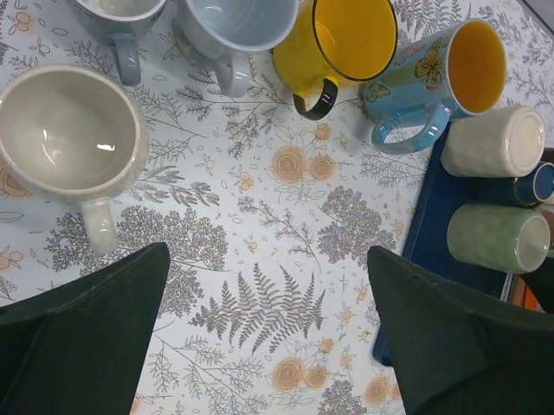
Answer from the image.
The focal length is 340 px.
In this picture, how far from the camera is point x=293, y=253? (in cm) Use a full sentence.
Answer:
Along the camera's viewing axis, point x=293, y=253 is 37 cm out.
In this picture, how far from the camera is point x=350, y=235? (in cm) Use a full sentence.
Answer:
Along the camera's viewing axis, point x=350, y=235 is 40 cm out.
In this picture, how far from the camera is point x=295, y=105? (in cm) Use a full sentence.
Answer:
Along the camera's viewing axis, point x=295, y=105 is 33 cm out.
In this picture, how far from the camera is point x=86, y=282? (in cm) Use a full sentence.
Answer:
Along the camera's viewing axis, point x=86, y=282 is 10 cm out.
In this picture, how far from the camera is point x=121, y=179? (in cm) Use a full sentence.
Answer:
Along the camera's viewing axis, point x=121, y=179 is 22 cm out.
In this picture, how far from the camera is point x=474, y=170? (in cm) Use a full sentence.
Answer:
Along the camera's viewing axis, point x=474, y=170 is 42 cm out.
